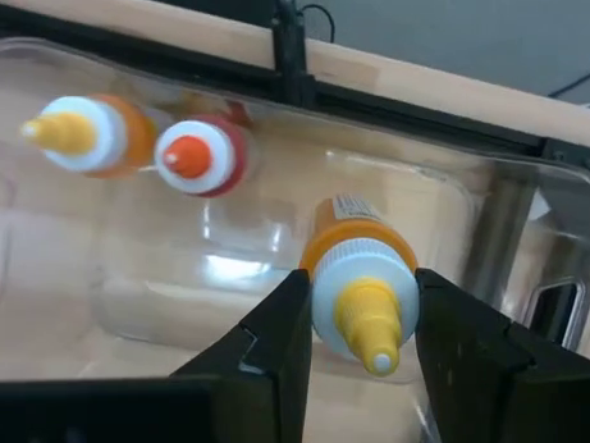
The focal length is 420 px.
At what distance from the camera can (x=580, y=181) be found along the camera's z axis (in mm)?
231

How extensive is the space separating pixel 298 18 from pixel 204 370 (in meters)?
0.196

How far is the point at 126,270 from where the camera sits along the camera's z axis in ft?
0.877

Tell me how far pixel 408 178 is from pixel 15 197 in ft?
0.779

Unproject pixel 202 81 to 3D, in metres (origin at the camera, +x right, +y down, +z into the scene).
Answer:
(-0.051, -0.078, 0.236)

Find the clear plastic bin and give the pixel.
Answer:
(563, 197)

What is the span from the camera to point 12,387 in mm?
37

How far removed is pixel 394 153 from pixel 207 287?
14.4 centimetres

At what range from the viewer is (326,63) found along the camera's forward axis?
0.808 feet

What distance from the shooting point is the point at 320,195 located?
0.849 feet

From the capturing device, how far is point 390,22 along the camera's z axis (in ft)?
3.409

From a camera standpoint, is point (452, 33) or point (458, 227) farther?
point (452, 33)

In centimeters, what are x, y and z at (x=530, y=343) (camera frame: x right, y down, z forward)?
(3.9, 2.0, 6.5)

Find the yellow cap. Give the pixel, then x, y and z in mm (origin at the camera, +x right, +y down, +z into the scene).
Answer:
(362, 295), at (15, 16, 91)

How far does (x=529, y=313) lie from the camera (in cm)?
26.8

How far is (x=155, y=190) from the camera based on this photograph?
0.849ft

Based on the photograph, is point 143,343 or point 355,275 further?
point 143,343

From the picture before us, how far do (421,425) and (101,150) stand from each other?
258mm

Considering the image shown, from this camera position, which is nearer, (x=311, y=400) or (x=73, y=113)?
(x=73, y=113)
